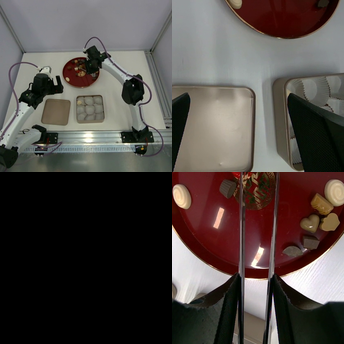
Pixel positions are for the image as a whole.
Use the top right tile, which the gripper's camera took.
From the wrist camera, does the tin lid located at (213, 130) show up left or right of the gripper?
left
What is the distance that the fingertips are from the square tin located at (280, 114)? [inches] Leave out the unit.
8.0
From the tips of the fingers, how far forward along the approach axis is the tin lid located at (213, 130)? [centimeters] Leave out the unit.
4.4
